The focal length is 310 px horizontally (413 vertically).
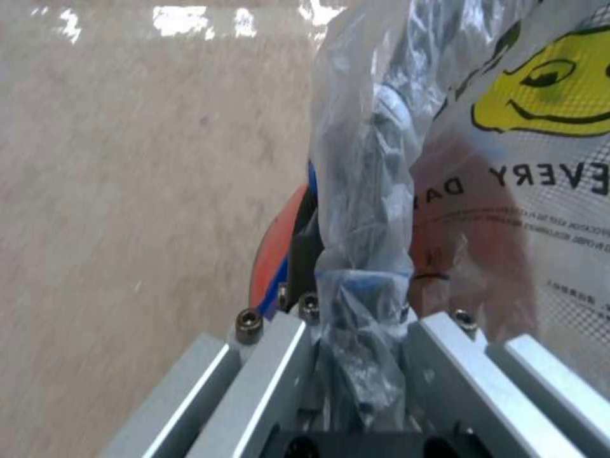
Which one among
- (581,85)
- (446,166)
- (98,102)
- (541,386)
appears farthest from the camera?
(98,102)

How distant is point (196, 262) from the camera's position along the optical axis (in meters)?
0.425

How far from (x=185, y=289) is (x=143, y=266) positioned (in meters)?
0.057

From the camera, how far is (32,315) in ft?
1.146

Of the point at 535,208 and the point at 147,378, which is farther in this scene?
the point at 147,378

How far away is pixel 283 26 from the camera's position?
0.552 metres

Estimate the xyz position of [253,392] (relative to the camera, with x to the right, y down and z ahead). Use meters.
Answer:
(-0.012, 0.027, 0.069)

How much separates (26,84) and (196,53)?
21.7 centimetres

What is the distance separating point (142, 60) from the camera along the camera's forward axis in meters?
0.452

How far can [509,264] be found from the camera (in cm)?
20.0

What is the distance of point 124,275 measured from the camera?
39.1 centimetres

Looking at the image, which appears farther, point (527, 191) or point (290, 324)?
point (527, 191)

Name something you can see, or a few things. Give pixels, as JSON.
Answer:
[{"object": "clear liner", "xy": [361, 210]}]

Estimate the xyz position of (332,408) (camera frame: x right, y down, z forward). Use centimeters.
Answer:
(0.8, 4.0, 9.2)

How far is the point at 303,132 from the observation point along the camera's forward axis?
0.525 m

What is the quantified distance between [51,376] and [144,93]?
29.2 cm

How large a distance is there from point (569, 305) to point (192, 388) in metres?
0.205

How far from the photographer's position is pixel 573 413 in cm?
6.5
